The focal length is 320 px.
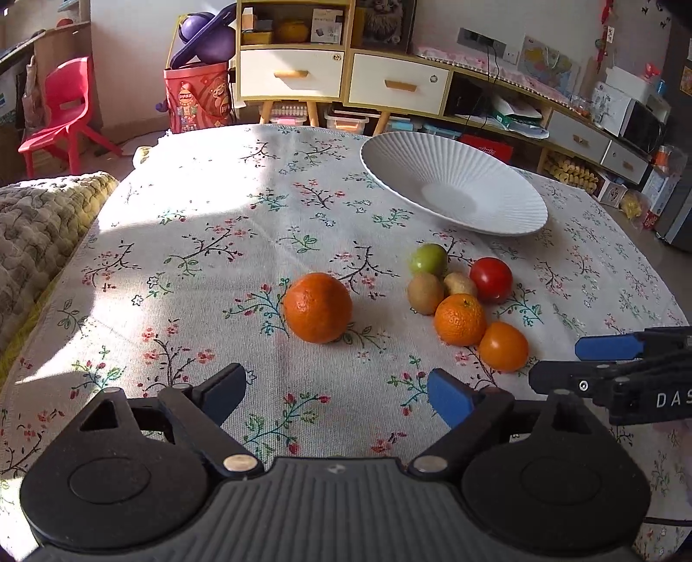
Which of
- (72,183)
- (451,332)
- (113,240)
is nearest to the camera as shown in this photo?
(451,332)

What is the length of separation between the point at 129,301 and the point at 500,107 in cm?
149.4

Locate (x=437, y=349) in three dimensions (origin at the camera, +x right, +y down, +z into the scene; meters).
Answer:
(0.067, 0.036, 0.204)

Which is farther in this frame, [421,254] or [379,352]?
[421,254]

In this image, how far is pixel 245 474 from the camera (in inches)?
2.25

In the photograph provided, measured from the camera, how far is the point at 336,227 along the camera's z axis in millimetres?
271

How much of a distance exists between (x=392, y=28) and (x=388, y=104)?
1.304ft

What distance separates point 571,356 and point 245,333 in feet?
0.81

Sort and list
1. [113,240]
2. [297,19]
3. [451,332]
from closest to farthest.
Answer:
[451,332] → [113,240] → [297,19]

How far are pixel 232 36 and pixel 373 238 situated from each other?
1.09 metres

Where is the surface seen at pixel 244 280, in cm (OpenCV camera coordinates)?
(-6.5, -1.1, 22.3)

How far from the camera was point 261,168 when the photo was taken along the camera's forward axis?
0.34 meters

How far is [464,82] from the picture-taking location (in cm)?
99.8

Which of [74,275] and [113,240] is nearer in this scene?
[74,275]

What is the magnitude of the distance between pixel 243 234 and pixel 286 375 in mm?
132

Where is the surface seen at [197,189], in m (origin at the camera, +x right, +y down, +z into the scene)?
(-0.141, -0.107, 0.292)

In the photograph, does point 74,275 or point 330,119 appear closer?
point 74,275

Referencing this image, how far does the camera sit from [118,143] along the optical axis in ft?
3.77

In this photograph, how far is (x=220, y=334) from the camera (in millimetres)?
191

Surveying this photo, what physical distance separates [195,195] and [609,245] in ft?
1.85

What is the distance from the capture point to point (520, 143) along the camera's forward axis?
4.151 feet

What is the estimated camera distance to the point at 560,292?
259 mm

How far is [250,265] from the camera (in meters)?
0.23
